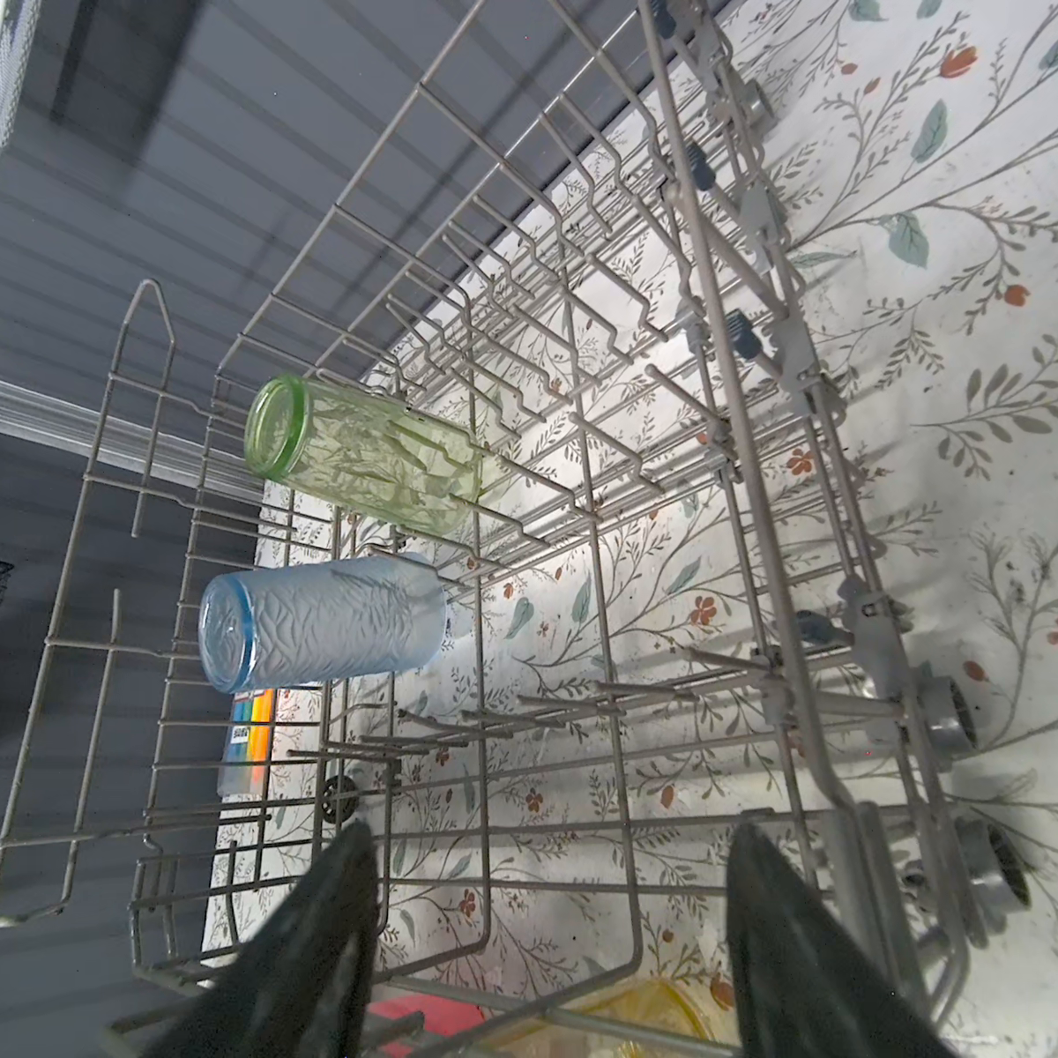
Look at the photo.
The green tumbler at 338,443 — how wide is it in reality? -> About 7.0 centimeters across.
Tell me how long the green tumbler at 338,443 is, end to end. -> Around 15.7 centimeters long.
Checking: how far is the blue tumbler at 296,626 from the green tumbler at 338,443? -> 10.6 centimeters
